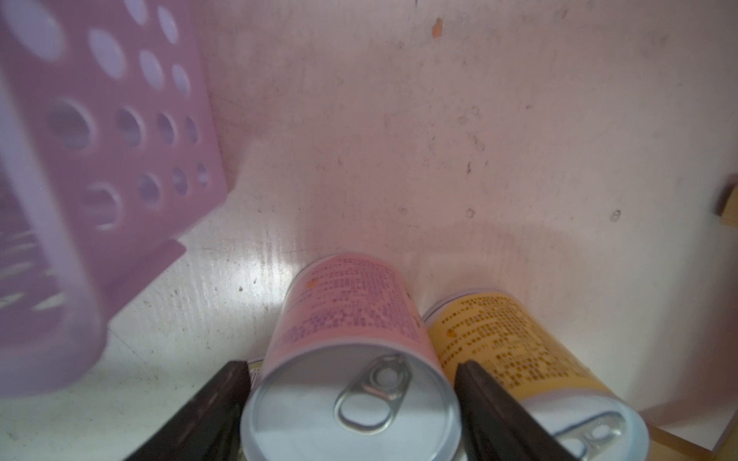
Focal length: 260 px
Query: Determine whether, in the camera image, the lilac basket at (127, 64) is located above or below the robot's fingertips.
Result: above
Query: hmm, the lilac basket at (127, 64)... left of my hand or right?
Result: left
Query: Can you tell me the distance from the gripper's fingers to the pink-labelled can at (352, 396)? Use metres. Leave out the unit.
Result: 0.011
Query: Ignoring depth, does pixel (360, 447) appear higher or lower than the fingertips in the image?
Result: lower
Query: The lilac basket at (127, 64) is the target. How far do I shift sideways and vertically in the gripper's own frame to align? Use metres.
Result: left 0.059, up 0.094
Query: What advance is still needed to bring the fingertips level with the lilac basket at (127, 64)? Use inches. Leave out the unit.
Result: 0.5
